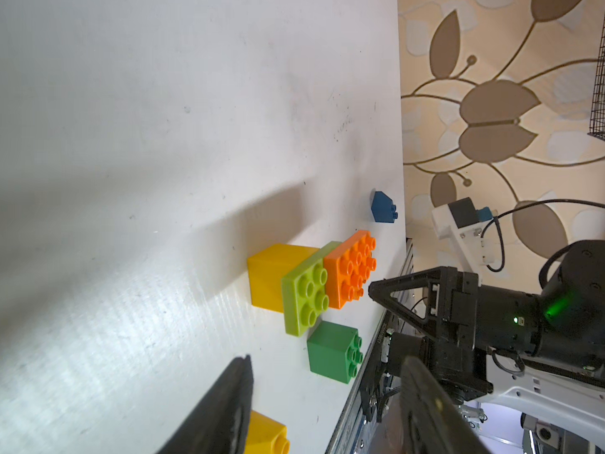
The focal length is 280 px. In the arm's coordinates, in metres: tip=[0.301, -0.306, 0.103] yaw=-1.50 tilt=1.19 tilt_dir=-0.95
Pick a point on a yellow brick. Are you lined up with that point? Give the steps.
Yellow brick: pixel (268, 438)
Spot straight below the gripper: (164, 332)
Error right in the image ≈ 0.050 m
Error up in the image ≈ -0.071 m
Image right, in the arm's axes = (cos(yaw), sin(yaw)) = (cos(-1.50), sin(-1.50)) = (0.071, -0.997)
Image up, in the arm's axes = (-sin(yaw), cos(yaw)) = (0.997, 0.071)
Move = error right * image right + error up * image up = 0.050 * (0.071, -0.997) + (-0.071) * (0.997, 0.071) = (-0.067, -0.055) m
New position = tip + move = (0.301, -0.306) + (-0.067, -0.055) = (0.234, -0.361) m
Distance to move = sqrt((-0.067)^2 + (-0.055)^2) = 0.087 m
Lined up (within 0.02 m)? 0.087 >= 0.02, so no
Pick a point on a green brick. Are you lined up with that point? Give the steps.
Green brick: pixel (333, 351)
Spot straight below the gripper: (164, 332)
Error right in the image ≈ 0.136 m
Error up in the image ≈ -0.056 m
Image right, in the arm's axes = (cos(yaw), sin(yaw)) = (cos(-1.50), sin(-1.50)) = (0.071, -0.997)
Image up, in the arm's axes = (-sin(yaw), cos(yaw)) = (0.997, 0.071)
Move = error right * image right + error up * image up = 0.136 * (0.071, -0.997) + (-0.056) * (0.997, 0.071) = (-0.046, -0.140) m
New position = tip + move = (0.301, -0.306) + (-0.046, -0.140) = (0.255, -0.446) m
Distance to move = sqrt((-0.046)^2 + (-0.140)^2) = 0.147 m
Lined up (within 0.02 m)? 0.147 >= 0.02, so no
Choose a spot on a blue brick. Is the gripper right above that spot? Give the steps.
Blue brick: pixel (382, 207)
Spot straight below the gripper: (164, 332)
Error right in the image ≈ 0.306 m
Error up in the image ≈ 0.069 m
Image right, in the arm's axes = (cos(yaw), sin(yaw)) = (cos(-1.50), sin(-1.50)) = (0.071, -0.997)
Image up, in the arm's axes = (-sin(yaw), cos(yaw)) = (0.997, 0.071)
Move = error right * image right + error up * image up = 0.306 * (0.071, -0.997) + 0.069 * (0.997, 0.071) = (0.091, -0.300) m
New position = tip + move = (0.301, -0.306) + (0.091, -0.300) = (0.392, -0.606) m
Distance to move = sqrt(0.091^2 + (-0.300)^2) = 0.313 m
Lined up (within 0.02 m)? 0.313 >= 0.02, so no
